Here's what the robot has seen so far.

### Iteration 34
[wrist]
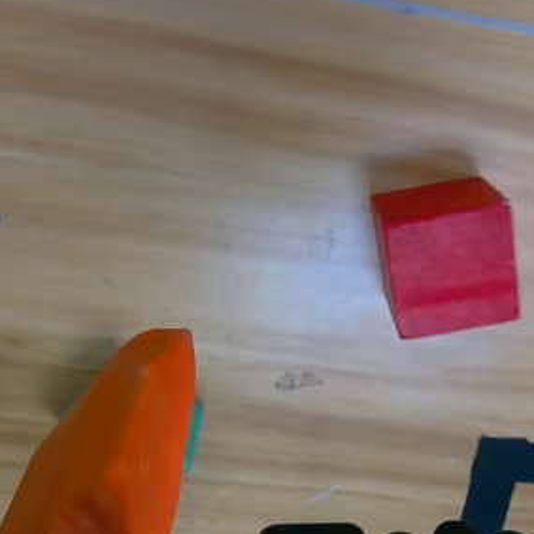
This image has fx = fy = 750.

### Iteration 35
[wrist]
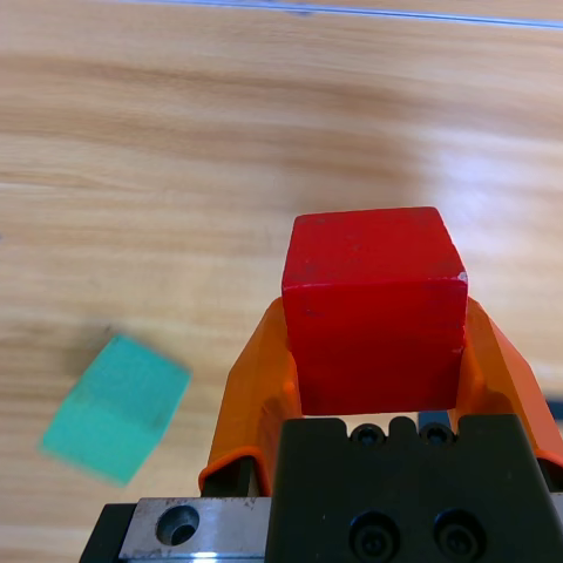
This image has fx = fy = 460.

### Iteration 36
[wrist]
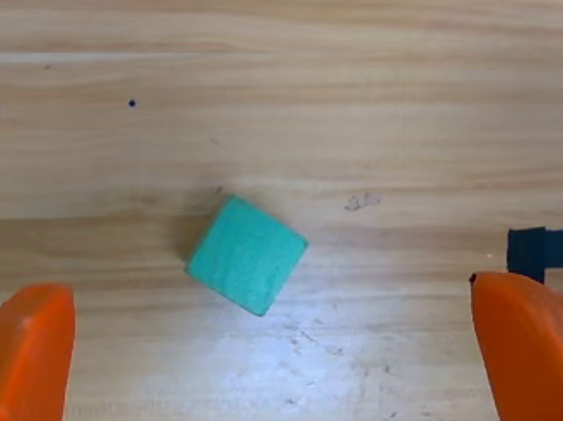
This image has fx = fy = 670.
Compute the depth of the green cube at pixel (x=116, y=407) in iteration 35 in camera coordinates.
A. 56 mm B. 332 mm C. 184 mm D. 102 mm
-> C.
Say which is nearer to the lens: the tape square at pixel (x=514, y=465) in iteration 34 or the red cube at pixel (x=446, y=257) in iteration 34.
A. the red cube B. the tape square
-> A.
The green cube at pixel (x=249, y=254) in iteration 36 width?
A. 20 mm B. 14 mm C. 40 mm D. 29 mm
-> C.
